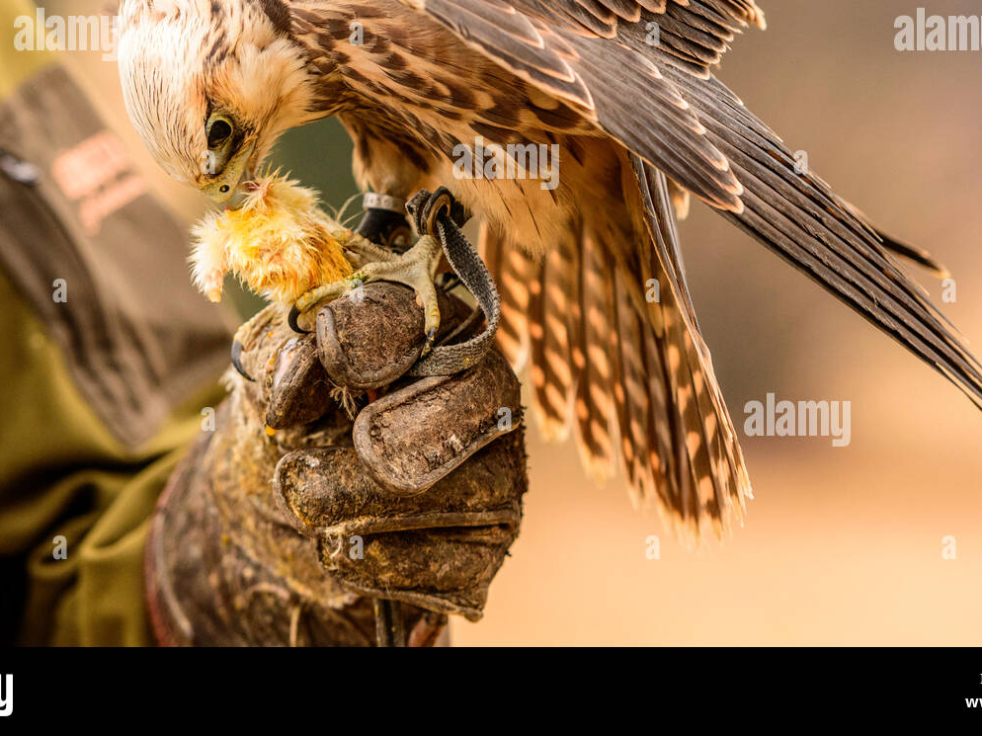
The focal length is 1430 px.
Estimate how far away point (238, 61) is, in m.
0.525
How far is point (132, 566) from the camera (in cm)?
67.0
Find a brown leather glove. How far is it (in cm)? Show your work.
Location: (343, 486)
Endpoints: (160, 632), (502, 358)
Span in pixels = √((502 - 160)² + (632 - 358)²) = 438 px
Real span ≈ 17.4 cm
Depth = focal length × real span / span in pixels = 1430 × 17.4 / 438 = 56.8 cm
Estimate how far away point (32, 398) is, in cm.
68.7
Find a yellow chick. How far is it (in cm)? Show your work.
Location: (270, 244)
Endpoints: (194, 251), (347, 234)
Span in pixels = √((347 - 194)² + (251 - 234)²) = 154 px
Real span ≈ 5.9 cm
Depth = focal length × real span / span in pixels = 1430 × 5.9 / 154 = 54.8 cm
